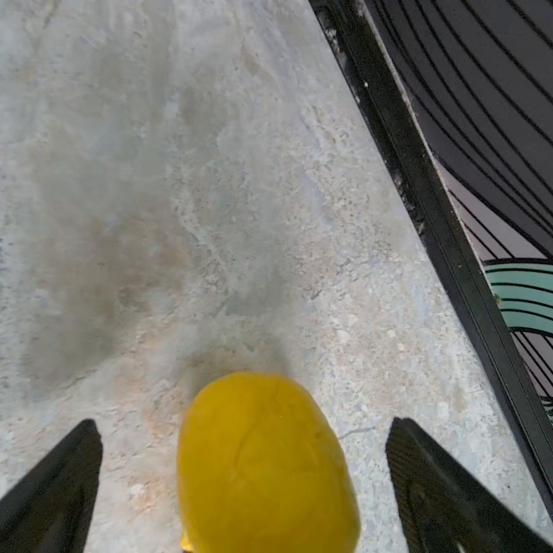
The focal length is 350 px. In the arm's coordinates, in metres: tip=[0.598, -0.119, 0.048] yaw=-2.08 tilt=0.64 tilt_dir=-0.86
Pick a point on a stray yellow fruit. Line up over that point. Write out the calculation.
Stray yellow fruit: at (266, 471)
Going straight down, the gripper lands at: (240, 438)
Error right in the picture ~ 0.003 m
Error up in the picture ~ -0.003 m
Picture right, in the arm's axes = (cos(yaw), sin(yaw)) = (cos(-2.08), sin(-2.08)) = (-0.487, -0.873)
Picture up, in the arm's axes = (-sin(yaw), cos(yaw)) = (0.873, -0.487)
Move = error right * picture right + error up * picture up = 0.003 * (-0.487, -0.873) + (-0.003) * (0.873, -0.487) = (-0.004, -0.001) m
Target = tip + move = (0.598, -0.119) + (-0.004, -0.001) = (0.594, -0.120) m
Length of the move = sqrt((-0.004)**2 + (-0.001)**2) = 0.004 m
Lined up already (within 0.02 m)? 0.004 < 0.02, so yes
